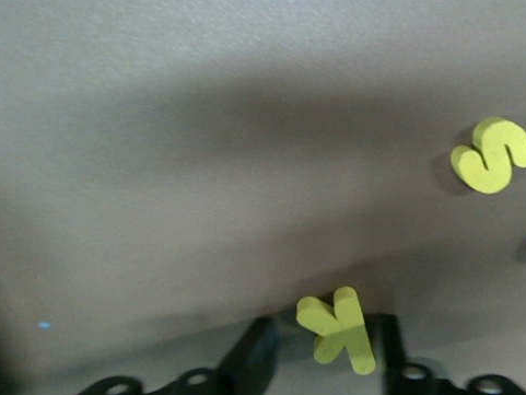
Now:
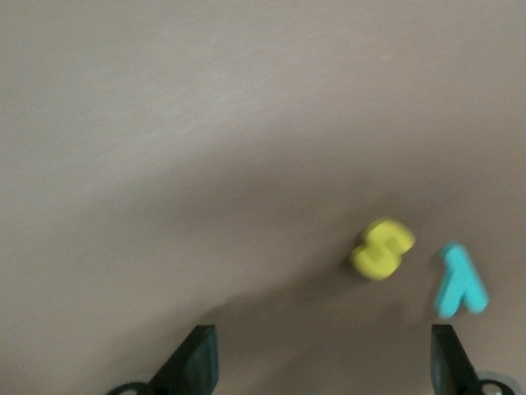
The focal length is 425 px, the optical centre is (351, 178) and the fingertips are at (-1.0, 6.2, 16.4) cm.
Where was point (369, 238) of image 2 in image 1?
[482, 136]
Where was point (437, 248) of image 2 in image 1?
out of view
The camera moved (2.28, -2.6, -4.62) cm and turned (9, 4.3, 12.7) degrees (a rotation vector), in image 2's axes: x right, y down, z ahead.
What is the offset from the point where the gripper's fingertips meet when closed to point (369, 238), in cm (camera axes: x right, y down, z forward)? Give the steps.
Match in image 1: (482, 136)
Lens distortion: small
With the camera's turn undone = (482, 136) rotated by (-9, -4.3, -12.7) degrees = (442, 179)
Shift in x = 442 − 369 = 73 px
Pixels from centre = 442 − 351 = 91 px
Depth = (focal length × move right − pixels from centre × move ahead) ÷ shift = (425 × 2.28 − 91 × (-4.62)) ÷ 73 = (969 − (-420.42)) ÷ 73 = 1389.42 ÷ 73 = 19.0 cm
Right of the camera = (x − centre x) × depth ÷ focal length = (369 − 351) × 19.0 ÷ 425 = 0.8 cm
Down from the camera = (y − centre y) × depth ÷ focal length = (238 − 178) × 19.0 ÷ 425 = 2.7 cm
From the fingertips = (right, down, depth) − fingertips = (0.8, 2.7, 19.0) − (-1.0, 6.2, 16.4) = (1.8, -3.5, 2.6) cm
Between the fingers? no
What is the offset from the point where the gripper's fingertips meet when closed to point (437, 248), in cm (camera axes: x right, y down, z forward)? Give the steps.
Match in image 1: out of view, so can't triangulate
Estimated depth ≈ 20.1 cm
Right of the camera = (x − centre x) × depth ÷ focal length = (437 − 351) × 20.1 ÷ 425 = 4.1 cm
Down from the camera = (y − centre y) × depth ÷ focal length = (248 − 178) × 20.1 ÷ 425 = 3.3 cm
From the fingertips = (right, down, depth) − fingertips = (4.1, 3.3, 20.1) − (-1.0, 6.2, 16.4) = (5.1, -2.9, 3.7) cm
Between the fingers? no
